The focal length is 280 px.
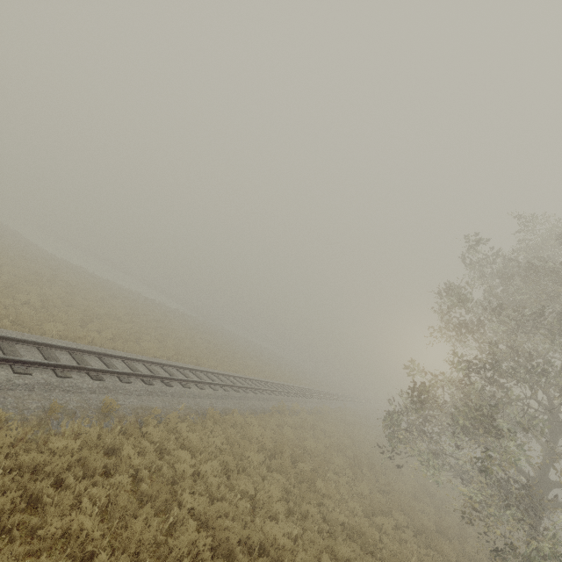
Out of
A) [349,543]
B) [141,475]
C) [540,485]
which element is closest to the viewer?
[141,475]

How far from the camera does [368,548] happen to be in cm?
880

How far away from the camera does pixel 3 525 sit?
4.51m

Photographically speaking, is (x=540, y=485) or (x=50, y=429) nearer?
(x=50, y=429)

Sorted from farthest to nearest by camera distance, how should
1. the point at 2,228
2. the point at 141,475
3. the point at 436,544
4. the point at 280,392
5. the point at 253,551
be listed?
1. the point at 2,228
2. the point at 280,392
3. the point at 436,544
4. the point at 141,475
5. the point at 253,551

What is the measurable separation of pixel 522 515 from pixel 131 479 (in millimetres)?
12202

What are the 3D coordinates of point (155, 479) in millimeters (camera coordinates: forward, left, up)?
(7500, 3340, -5285)

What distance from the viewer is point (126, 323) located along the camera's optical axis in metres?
20.1

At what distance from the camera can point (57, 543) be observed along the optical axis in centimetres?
483

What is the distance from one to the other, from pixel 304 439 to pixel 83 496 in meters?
12.6

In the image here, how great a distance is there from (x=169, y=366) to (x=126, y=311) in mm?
12840

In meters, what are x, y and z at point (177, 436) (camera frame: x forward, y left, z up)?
(9.56, 3.51, -5.30)

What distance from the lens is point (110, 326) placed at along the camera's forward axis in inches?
673

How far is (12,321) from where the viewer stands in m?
11.5

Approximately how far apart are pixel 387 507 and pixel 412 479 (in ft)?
30.2

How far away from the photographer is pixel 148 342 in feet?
61.9

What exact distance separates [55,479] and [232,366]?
1957 cm

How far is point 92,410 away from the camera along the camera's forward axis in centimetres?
808

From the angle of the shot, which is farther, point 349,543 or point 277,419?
point 277,419

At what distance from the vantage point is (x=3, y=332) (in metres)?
9.66

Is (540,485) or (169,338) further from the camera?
(169,338)

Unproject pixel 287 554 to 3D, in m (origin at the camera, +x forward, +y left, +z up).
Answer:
(6.64, -0.16, -6.46)
